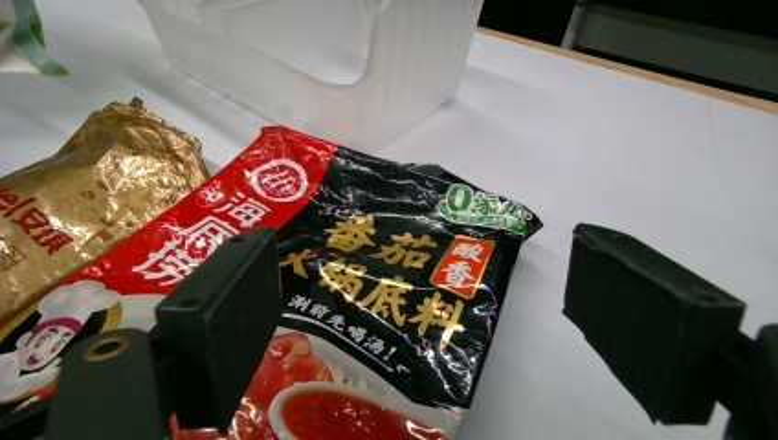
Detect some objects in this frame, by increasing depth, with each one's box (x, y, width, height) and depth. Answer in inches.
- red and black food packet: [62, 126, 479, 314], 5.9 in
- gold foil packet: [0, 99, 209, 229], 6.8 in
- translucent plastic bin: [139, 0, 344, 148], 13.1 in

